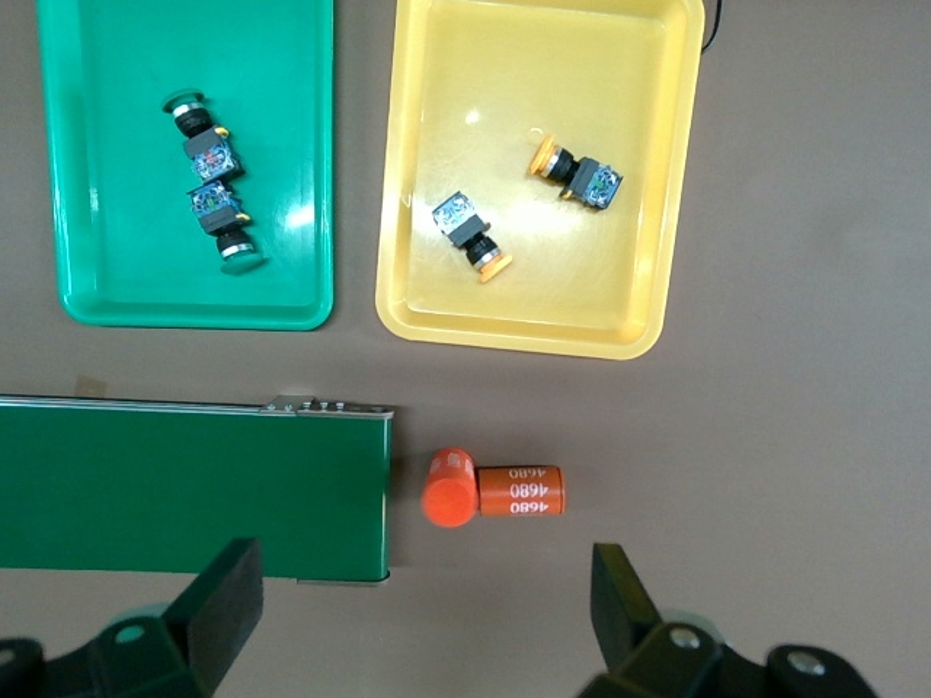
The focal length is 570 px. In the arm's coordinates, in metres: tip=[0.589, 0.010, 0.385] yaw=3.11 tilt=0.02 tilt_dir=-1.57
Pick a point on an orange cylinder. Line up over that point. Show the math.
Orange cylinder: pixel (528, 490)
Where the gripper would land: (454, 373)
Offset right in the picture ≈ 0.067 m
Offset up in the picture ≈ -0.104 m
Picture right, in the arm's axes = (cos(yaw), sin(yaw)) = (cos(3.11), sin(3.11)) = (-1.000, 0.032)
Picture up, in the arm's axes = (-sin(yaw), cos(yaw)) = (-0.032, -1.000)
Move = offset right · picture right + offset up · picture up = 0.067 · (-1.000, 0.032) + (-0.104) · (-0.032, -1.000) = (-0.064, 0.106) m
Goal = tip + move = (0.589, 0.010) + (-0.064, 0.106) = (0.525, 0.116) m
Length of the move = √((-0.064)² + 0.106²) = 0.124 m
Lined up to begin with (within 0.02 m)? 0.124 ≥ 0.02, so no
